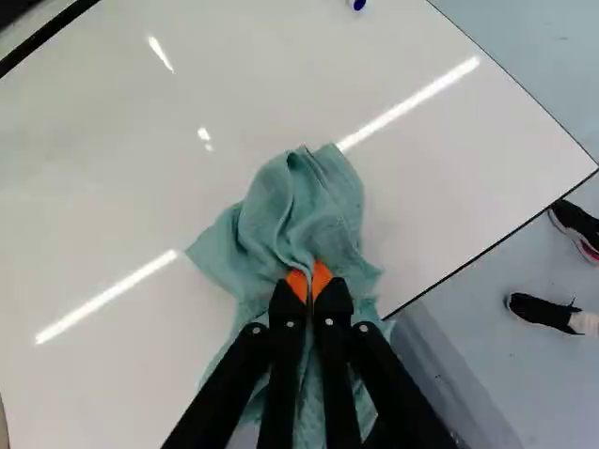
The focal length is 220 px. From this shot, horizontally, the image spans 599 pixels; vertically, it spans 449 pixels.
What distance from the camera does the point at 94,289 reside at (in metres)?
0.25

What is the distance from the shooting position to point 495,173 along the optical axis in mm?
212

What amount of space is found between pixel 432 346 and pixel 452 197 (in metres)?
0.91

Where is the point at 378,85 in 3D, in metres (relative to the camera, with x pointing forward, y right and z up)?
(0.249, 0.087, 0.153)

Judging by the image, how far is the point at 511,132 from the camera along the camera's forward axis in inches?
8.56

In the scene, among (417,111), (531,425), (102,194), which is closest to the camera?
(417,111)

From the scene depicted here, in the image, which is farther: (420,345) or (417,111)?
(420,345)

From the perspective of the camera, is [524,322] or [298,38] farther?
[524,322]

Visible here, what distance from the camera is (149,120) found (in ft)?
0.94

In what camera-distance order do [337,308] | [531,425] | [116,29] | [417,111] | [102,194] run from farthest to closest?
[531,425]
[116,29]
[102,194]
[417,111]
[337,308]

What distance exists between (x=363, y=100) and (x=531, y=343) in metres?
1.17

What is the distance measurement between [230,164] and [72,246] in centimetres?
20.7

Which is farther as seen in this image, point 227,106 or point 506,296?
point 506,296

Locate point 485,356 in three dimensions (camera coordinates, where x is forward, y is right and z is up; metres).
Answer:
(0.823, 0.729, -0.518)

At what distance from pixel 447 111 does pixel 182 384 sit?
1.250 feet

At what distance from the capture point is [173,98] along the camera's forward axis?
0.29 metres

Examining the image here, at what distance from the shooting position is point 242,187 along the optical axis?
0.25m

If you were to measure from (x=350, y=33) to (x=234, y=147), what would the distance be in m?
0.19

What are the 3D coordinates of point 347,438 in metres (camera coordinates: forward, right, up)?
(0.075, 0.017, -0.075)

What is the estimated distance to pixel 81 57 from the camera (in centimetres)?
32.9

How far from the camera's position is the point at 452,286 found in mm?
891

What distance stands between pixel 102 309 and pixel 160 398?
0.11 metres

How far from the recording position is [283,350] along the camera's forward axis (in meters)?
0.11
